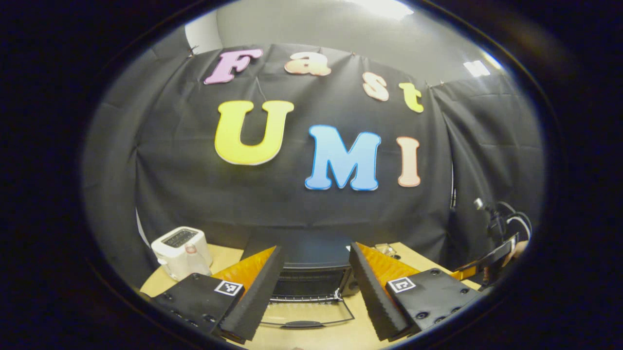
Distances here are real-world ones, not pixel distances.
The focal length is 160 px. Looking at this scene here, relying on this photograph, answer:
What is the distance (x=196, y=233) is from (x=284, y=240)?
0.339 m

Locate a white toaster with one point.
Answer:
(182,252)

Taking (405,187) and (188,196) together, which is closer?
(188,196)

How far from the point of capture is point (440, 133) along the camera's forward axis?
0.763 m

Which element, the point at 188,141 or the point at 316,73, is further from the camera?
the point at 316,73

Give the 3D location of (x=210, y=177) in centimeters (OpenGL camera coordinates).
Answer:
(-43.4, 0.2, -56.4)

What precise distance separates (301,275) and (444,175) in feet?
3.515

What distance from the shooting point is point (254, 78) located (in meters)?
0.591

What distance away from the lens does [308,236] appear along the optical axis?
493 millimetres

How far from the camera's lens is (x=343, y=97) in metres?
0.673

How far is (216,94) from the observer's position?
1.803ft

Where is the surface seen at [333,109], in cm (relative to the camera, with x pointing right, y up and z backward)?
(10.2, 36.9, -66.6)

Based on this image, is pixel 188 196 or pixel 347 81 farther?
pixel 347 81

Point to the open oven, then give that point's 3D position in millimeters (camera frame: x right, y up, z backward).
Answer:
(311, 277), at (-1, -351, -393)

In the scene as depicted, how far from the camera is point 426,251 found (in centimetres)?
79.3

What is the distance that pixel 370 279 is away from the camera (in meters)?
0.077

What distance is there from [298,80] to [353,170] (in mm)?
576

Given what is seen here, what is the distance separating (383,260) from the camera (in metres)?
0.103

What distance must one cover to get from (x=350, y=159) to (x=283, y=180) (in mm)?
312
